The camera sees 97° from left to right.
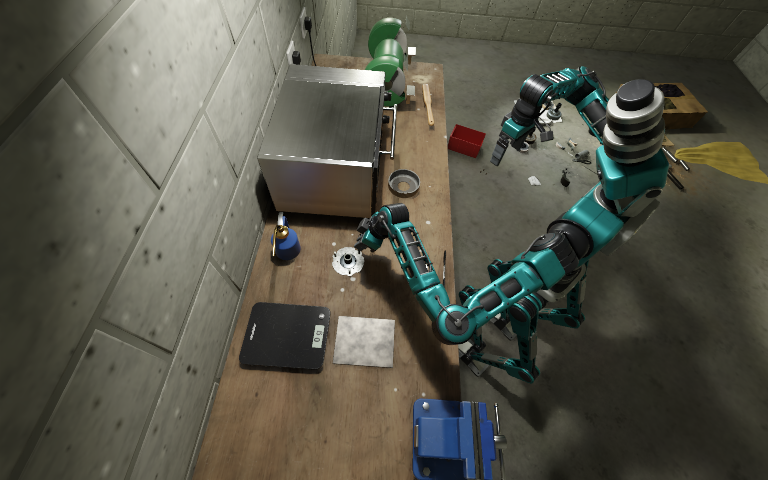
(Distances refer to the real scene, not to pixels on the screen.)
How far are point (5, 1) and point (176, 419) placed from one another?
0.70 m

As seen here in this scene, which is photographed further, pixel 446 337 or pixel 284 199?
pixel 284 199

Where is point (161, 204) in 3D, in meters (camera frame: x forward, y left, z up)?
(0.596, 0.387, 0.062)

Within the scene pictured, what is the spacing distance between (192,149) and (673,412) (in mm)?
2338

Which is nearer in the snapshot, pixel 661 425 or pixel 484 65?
pixel 661 425

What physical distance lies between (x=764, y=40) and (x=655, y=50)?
2.807 ft

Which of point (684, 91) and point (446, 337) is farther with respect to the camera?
point (684, 91)

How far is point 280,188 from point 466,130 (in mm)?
1919

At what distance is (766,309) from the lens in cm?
203.4

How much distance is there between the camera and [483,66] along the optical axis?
125.68 inches

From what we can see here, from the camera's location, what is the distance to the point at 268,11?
102.3 centimetres

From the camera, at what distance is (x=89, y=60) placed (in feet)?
1.42

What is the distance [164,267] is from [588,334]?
2.05m

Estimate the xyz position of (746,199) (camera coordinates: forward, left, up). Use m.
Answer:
(2.487, -2.628, 0.294)

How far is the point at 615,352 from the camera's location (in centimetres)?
185.3

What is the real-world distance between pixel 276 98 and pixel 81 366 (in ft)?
3.12

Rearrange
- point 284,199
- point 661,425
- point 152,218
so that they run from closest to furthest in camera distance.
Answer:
1. point 152,218
2. point 284,199
3. point 661,425

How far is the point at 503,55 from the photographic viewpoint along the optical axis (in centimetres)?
330.6

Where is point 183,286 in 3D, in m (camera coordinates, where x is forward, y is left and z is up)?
(0.683, 0.399, -0.093)

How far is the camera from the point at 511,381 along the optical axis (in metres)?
1.75

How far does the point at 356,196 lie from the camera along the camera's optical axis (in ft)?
3.42

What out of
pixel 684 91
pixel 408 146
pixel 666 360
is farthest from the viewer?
pixel 684 91

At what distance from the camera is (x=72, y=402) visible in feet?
1.47
